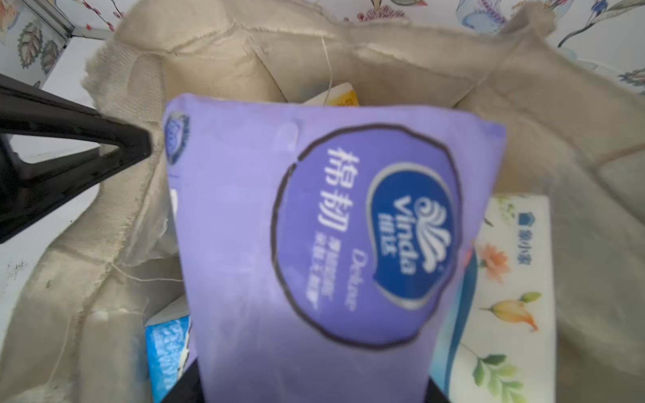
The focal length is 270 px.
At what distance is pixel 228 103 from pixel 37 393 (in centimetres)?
16.7

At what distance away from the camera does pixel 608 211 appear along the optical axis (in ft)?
0.433

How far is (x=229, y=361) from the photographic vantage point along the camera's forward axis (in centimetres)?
5.9

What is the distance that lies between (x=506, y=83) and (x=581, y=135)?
0.039 metres

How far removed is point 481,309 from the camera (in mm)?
123

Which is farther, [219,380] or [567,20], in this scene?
[567,20]

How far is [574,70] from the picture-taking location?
0.123 m

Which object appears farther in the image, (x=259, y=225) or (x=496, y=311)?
(x=496, y=311)

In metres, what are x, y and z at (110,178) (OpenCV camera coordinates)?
(-0.113, -0.011, 0.136)

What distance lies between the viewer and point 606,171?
0.423 feet

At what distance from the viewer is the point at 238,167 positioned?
0.059m

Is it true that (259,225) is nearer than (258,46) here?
Yes

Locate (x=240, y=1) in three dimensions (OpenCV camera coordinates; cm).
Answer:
(-4.4, -10.0, 14.1)

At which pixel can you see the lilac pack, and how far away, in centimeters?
(323, 241), 5.7 centimeters

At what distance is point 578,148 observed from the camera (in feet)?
0.434

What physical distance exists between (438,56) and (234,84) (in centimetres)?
11.9

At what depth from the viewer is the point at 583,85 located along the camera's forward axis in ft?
0.407

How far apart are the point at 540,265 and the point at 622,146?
0.058 metres
